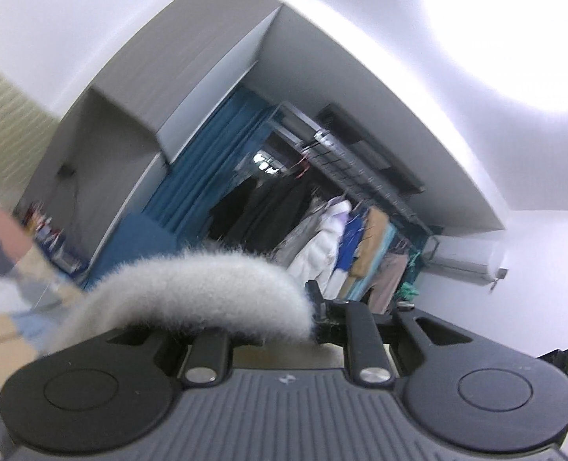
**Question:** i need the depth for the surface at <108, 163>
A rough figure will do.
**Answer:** 5 feet

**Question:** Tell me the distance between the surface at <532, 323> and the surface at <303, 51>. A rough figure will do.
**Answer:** 8 feet

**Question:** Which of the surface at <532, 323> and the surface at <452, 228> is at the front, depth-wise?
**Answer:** the surface at <532, 323>

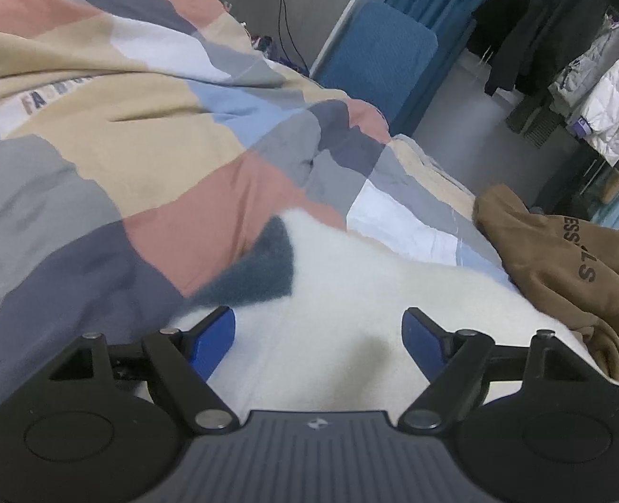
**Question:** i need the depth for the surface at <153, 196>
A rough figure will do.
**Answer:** 1 foot

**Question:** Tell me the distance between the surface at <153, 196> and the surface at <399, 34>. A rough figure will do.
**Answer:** 4 feet

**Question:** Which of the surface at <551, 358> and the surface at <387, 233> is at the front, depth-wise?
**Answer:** the surface at <551, 358>

